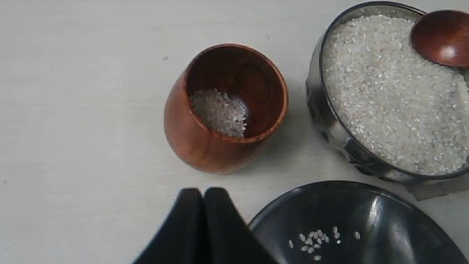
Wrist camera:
- Would you mind estimating how wide the upright brown wooden cup is (m)? Digits only.
= 0.085
- Of the pale desk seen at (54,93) and the upright brown wooden cup, which has the smaller depth?
= upright brown wooden cup
- Can you measure the upright brown wooden cup seen at (211,140) to the white uncooked rice seen at (394,93) (m)? Digits only.
= 0.150
- Along the viewing direction, how far away is the small shiny steel bowl (m)? Digits only.
= 0.295
- What's the 3D distance the pale desk to the small shiny steel bowl seen at (320,123) (m)? Digits only.
= 0.192
